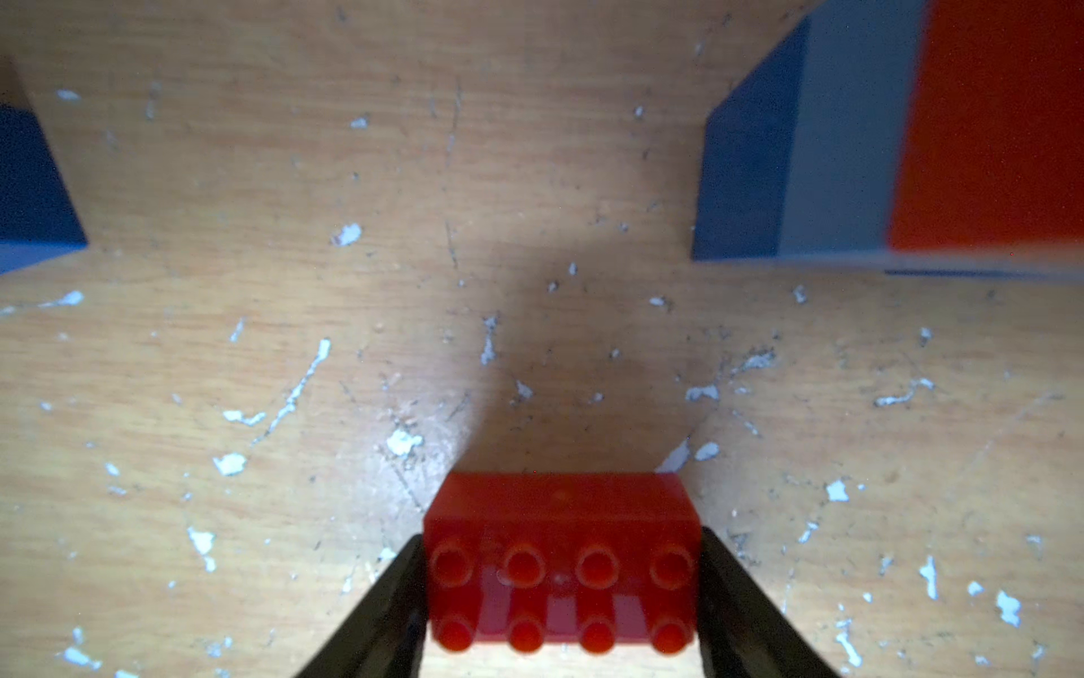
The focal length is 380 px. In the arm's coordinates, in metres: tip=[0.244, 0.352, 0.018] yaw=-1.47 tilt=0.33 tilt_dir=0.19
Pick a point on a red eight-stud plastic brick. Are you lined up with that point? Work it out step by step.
Red eight-stud plastic brick: pixel (563, 508)
Going straight down, the gripper lands at: (551, 553)
Error right in the picture ≈ 0.003 m
Error up in the picture ≈ 0.017 m
Picture right, in the arm's axes = (cos(yaw), sin(yaw)) = (cos(-1.47), sin(-1.47)) = (0.101, -0.995)
Picture up, in the arm's axes = (-sin(yaw), cos(yaw)) = (0.995, 0.101)
Move = error right * picture right + error up * picture up = 0.003 * (0.101, -0.995) + 0.017 * (0.995, 0.101) = (0.017, -0.001) m
Target = tip + move = (0.244, 0.352) + (0.017, -0.001) = (0.261, 0.351) m
Length of the move = sqrt(0.017^2 + (-0.001)^2) = 0.017 m
Lined up (within 0.02 m)? 0.017 < 0.02, so yes
